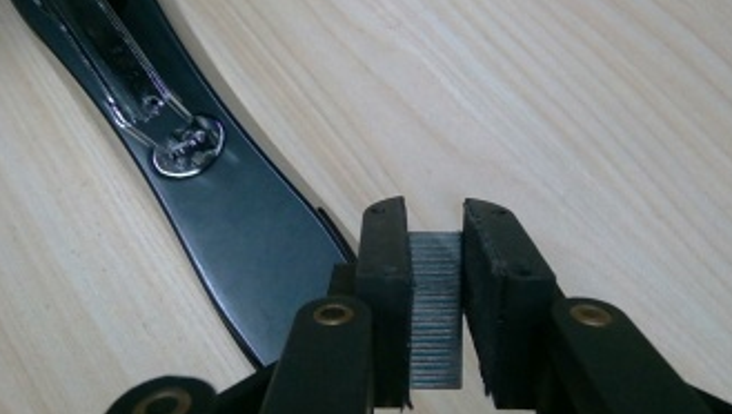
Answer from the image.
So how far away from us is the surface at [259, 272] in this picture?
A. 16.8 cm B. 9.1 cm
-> A
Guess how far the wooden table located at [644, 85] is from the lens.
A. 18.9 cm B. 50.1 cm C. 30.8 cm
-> A
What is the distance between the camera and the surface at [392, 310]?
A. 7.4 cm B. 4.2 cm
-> A
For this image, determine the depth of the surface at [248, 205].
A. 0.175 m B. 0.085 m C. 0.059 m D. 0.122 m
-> A
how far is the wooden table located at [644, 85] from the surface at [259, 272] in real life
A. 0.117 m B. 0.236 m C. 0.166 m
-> C
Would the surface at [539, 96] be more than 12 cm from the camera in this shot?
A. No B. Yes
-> B
